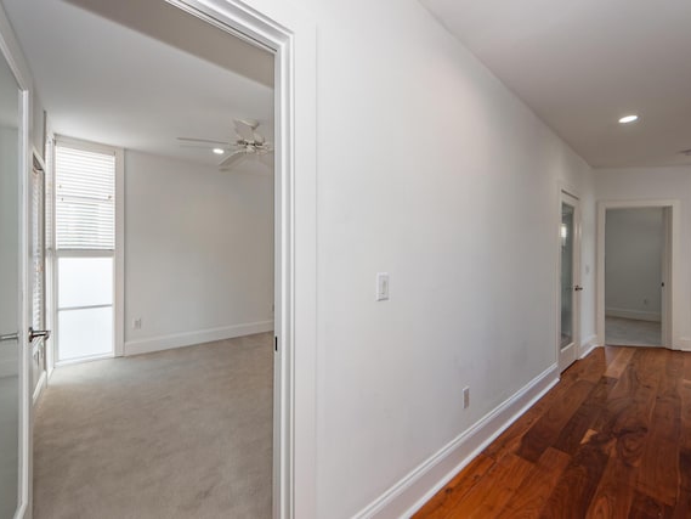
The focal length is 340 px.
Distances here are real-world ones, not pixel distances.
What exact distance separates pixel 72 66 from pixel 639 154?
586cm

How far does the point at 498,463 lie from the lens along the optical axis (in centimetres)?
210

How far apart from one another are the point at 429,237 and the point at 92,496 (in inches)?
88.6

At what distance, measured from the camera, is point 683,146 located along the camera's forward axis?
12.9 ft

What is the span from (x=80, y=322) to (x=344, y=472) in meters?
3.97

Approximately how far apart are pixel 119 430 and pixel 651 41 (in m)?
4.23

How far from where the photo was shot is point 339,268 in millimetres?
1355

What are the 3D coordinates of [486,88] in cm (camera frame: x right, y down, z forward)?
(94, -115, 230)

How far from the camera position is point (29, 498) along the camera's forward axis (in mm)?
1422

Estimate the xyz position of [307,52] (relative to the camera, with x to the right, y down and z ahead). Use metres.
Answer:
(-0.14, -0.74, 1.21)

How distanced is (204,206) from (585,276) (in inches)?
210

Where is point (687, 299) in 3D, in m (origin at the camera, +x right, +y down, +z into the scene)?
(4.66, 0.55, 4.76)

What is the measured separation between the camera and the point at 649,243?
22.8 feet

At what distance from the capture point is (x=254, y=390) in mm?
3148

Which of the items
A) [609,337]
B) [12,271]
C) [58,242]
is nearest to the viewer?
[12,271]

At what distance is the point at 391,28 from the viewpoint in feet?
5.13

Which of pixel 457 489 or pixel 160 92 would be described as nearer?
pixel 457 489

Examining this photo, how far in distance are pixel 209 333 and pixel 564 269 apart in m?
4.67

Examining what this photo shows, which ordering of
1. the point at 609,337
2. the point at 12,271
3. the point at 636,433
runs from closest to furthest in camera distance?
the point at 12,271 → the point at 636,433 → the point at 609,337

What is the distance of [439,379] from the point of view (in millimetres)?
1879

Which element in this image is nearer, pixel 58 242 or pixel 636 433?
pixel 636 433

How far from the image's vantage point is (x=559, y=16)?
179cm
